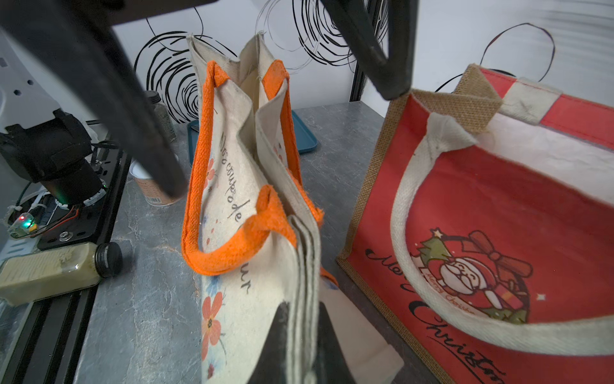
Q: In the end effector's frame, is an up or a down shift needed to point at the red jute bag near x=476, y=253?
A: down
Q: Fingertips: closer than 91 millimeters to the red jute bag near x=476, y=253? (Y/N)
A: N
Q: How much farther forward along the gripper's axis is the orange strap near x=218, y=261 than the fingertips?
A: 33 millimeters
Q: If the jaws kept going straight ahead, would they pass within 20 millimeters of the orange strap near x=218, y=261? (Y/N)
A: N
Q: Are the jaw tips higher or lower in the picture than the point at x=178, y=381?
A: higher
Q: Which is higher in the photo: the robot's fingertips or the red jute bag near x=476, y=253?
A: the red jute bag near x=476, y=253
